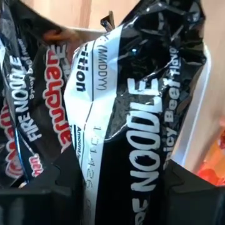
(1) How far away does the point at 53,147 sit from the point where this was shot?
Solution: 11.3cm
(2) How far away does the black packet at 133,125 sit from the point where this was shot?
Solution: 6.3cm
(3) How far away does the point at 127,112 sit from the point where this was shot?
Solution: 6.4cm
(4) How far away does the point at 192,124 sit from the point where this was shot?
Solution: 23.7cm
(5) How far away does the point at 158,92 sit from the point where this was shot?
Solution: 6.4cm
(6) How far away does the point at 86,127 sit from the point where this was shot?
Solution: 6.7cm
